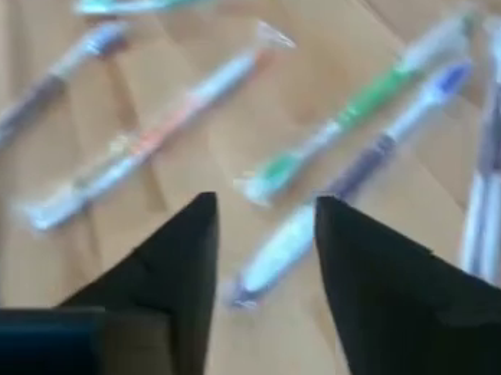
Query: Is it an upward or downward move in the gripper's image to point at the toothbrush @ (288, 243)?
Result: Down, in the camera frame.
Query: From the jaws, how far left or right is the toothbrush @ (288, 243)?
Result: I'd say 0.8 inches to the right.
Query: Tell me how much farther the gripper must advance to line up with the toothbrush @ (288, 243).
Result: Close to 3.8 inches.
